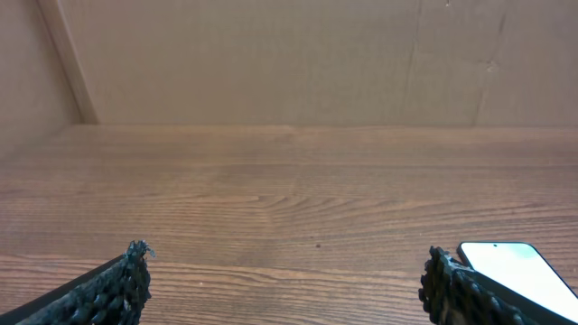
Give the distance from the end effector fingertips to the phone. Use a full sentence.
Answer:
The separation between the fingertips and the phone measures 30.5 cm.
